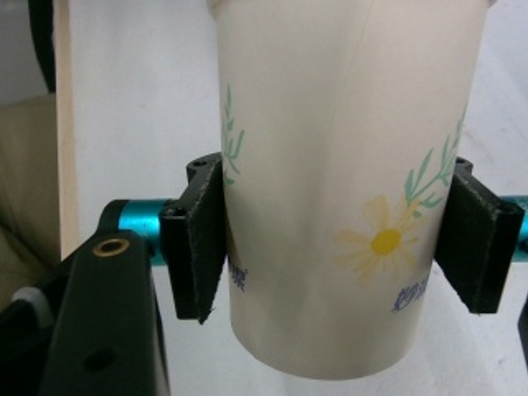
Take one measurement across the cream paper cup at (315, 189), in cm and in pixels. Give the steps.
True span ≈ 4.6 cm
Endpoints: (225, 189), (447, 189)
Apparent span = 447 − 225 = 222 px
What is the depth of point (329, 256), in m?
0.067
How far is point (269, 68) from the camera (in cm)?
6.2
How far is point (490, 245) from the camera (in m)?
0.069
